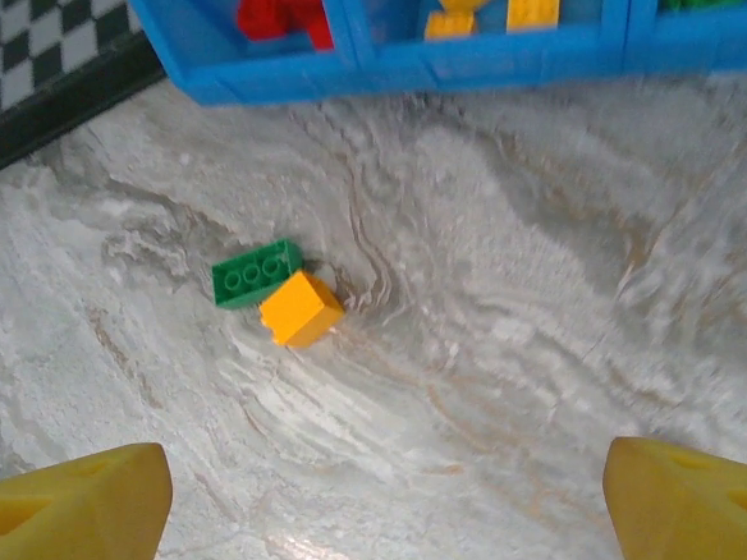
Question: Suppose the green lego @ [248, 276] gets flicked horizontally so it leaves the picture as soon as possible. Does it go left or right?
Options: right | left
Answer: left

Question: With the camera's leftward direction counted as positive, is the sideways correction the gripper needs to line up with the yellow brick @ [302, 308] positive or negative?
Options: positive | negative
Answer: positive

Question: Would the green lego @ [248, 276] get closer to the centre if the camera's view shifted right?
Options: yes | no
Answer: no

